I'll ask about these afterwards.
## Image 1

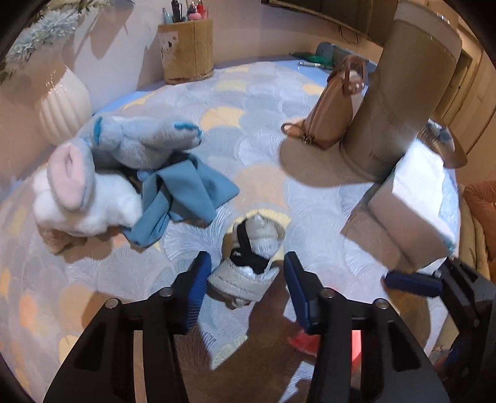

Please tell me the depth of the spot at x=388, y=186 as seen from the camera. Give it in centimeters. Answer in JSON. {"result_cm": 11.6}
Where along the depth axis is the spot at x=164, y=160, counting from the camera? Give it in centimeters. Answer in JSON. {"result_cm": 12.2}
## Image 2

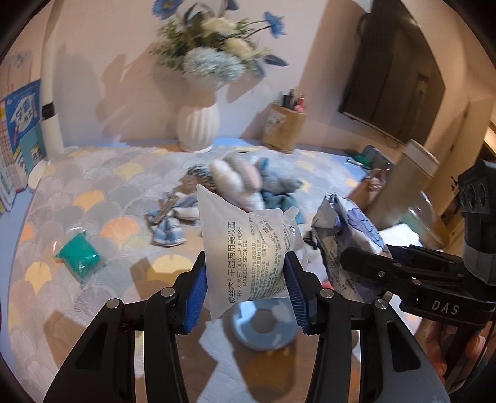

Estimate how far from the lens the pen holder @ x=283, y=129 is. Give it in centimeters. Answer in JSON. {"result_cm": 43.0}
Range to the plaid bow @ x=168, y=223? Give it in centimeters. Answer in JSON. {"result_cm": 22.0}
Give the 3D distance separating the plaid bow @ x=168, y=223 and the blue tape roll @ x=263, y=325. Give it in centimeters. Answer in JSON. {"result_cm": 16.0}
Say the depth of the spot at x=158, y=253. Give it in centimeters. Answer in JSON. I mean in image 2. {"result_cm": 20.0}
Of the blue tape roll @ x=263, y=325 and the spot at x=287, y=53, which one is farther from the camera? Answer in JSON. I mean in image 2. {"result": "spot at x=287, y=53"}
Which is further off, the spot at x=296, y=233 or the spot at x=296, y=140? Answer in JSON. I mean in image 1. {"result": "spot at x=296, y=140"}
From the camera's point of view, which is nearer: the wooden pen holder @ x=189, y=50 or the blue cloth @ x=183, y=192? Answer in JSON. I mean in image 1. {"result": "blue cloth"}
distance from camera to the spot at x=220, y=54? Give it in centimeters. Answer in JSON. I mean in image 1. {"result_cm": 32.4}
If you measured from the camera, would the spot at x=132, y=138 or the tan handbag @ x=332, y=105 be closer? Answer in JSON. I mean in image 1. {"result": "spot at x=132, y=138"}
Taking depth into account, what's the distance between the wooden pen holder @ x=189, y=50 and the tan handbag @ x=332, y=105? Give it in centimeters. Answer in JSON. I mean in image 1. {"result_cm": 23.1}
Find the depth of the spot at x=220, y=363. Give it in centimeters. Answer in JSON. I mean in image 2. {"result_cm": 13.0}
